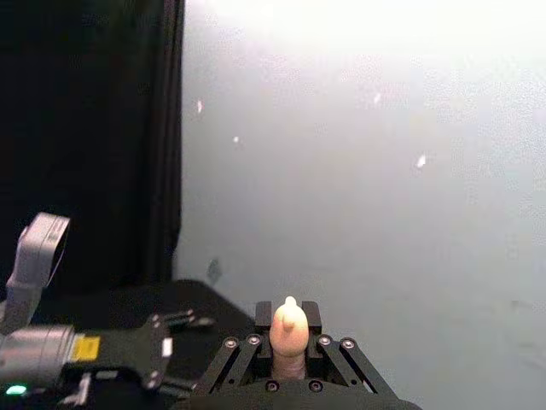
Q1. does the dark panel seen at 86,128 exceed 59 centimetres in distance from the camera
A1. Yes.

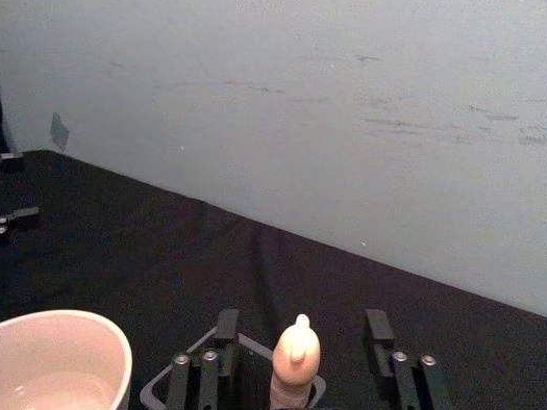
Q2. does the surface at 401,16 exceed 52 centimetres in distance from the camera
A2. No.

